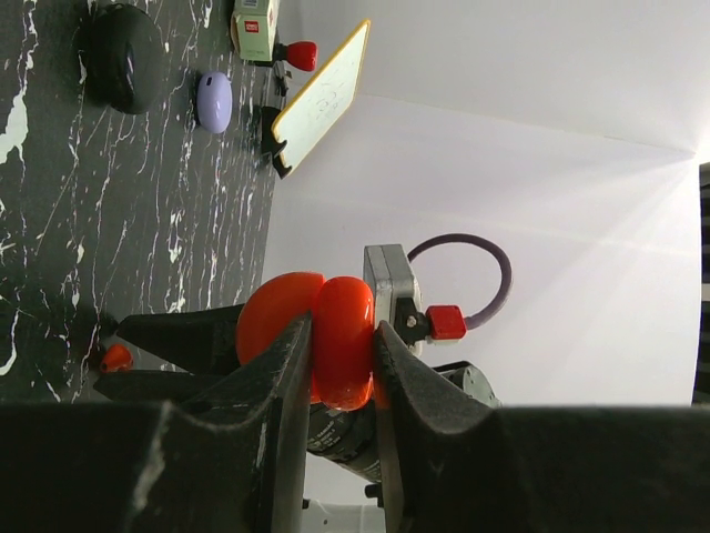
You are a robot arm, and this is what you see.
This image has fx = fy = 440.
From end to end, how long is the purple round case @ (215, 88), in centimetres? 4.6 cm
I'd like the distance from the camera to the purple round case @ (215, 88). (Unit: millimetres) 343 mm
